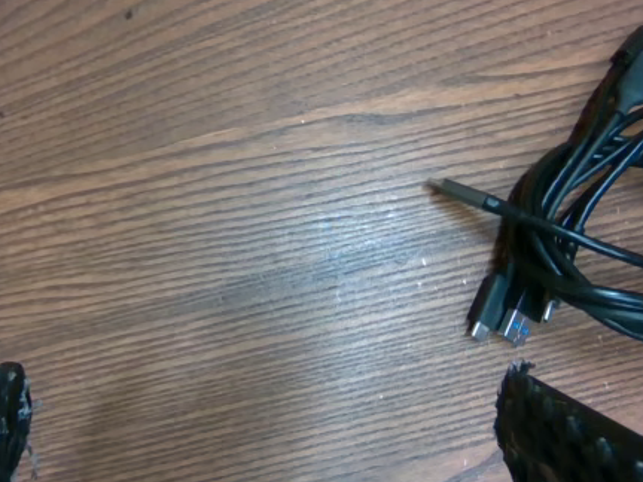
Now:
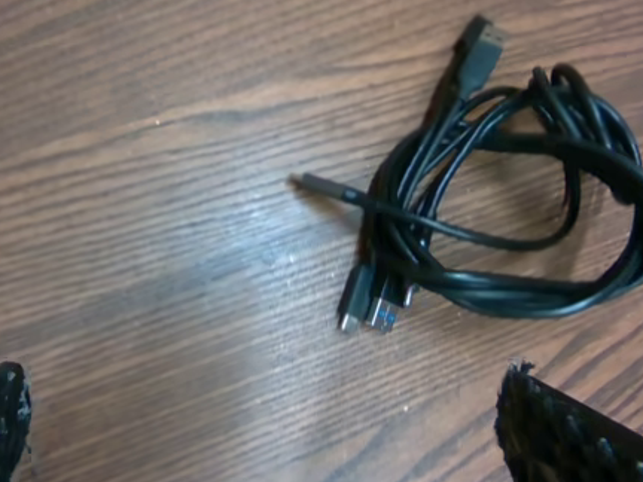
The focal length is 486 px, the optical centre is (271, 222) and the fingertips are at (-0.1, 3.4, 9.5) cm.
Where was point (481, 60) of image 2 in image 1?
out of view
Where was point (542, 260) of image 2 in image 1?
out of view
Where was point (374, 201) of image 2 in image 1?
[517, 210]
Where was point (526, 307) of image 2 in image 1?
out of view
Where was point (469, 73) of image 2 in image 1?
[631, 86]
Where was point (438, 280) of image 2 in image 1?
[584, 296]
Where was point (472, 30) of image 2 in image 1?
[636, 41]
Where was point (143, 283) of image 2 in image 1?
[279, 270]
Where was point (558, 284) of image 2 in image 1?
out of view
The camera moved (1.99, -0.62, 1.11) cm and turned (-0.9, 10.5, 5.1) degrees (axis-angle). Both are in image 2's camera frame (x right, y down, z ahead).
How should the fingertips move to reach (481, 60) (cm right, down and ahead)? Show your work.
Match in image 1: out of view, so can't triangulate
Depth by eye ~ 23.0 cm
Right of the camera = (x - centre x) * depth / focal length = (481 - 271) * 23.0 / 486 = 9.9 cm
Down from the camera = (y - centre y) * depth / focal length = (60 - 222) * 23.0 / 486 = -7.7 cm
Offset = (right, down, depth) - fingertips = (9.9, -7.7, 23.0) - (-0.1, 3.4, 9.5) = (10.0, -11.1, 13.5) cm
Would the fingertips close on that exact spot? no
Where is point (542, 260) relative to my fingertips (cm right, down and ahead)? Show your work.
Match in image 1: out of view, so can't triangulate
Depth by eye ~ 23.1 cm
Right of the camera = (x - centre x) * depth / focal length = (542 - 271) * 23.1 / 486 = 12.9 cm
Down from the camera = (y - centre y) * depth / focal length = (260 - 222) * 23.1 / 486 = 1.8 cm
Offset = (right, down, depth) - fingertips = (12.9, 1.8, 23.1) - (-0.1, 3.4, 9.5) = (13.0, -1.6, 13.6) cm
Would the fingertips close on that exact spot? no
